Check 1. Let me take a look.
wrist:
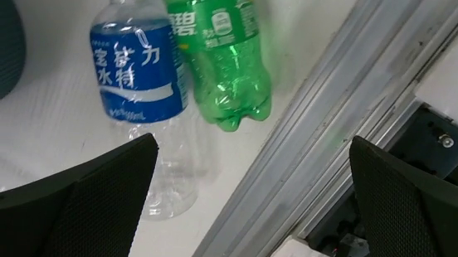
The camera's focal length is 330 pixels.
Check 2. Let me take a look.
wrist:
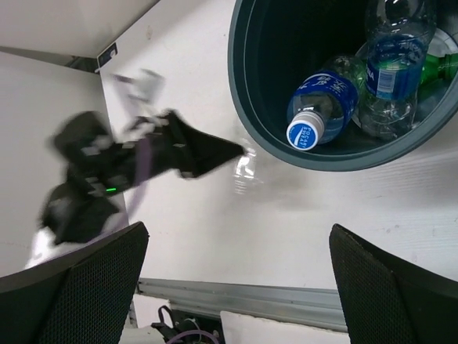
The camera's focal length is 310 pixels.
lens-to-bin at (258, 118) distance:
319 mm.
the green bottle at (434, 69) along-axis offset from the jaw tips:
295 mm.
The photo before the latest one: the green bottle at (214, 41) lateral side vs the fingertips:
Left.
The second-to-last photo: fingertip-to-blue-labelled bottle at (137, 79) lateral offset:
Left by 83 mm.
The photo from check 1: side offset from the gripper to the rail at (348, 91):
Right by 86 mm.
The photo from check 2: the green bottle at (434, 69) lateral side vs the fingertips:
Right.
